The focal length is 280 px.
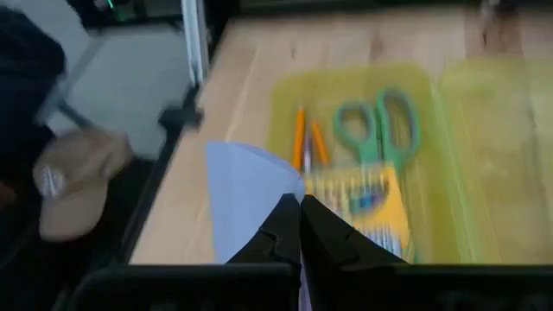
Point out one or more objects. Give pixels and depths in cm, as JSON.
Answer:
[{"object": "crayon box", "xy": [359, 194], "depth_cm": 20.4}]

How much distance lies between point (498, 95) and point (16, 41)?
669mm

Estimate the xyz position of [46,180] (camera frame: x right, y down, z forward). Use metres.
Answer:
(-0.424, 0.045, 0.513)

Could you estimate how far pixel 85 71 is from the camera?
4.541 feet

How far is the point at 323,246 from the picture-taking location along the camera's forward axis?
7.1 centimetres

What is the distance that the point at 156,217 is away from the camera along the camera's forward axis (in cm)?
27.6

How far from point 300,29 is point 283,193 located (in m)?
0.29

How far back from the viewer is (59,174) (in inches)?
20.51

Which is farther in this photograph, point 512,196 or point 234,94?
point 234,94

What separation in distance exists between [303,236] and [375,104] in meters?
0.21

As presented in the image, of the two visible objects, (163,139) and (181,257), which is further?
(163,139)

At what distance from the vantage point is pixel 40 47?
0.51m

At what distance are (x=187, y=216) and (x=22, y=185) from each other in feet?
1.48

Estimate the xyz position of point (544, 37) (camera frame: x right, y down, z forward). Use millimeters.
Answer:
(244, -108, 251)

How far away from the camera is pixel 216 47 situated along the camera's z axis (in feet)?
1.22

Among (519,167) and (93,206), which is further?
(93,206)

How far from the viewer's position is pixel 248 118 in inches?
11.95

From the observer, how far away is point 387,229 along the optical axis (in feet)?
0.61
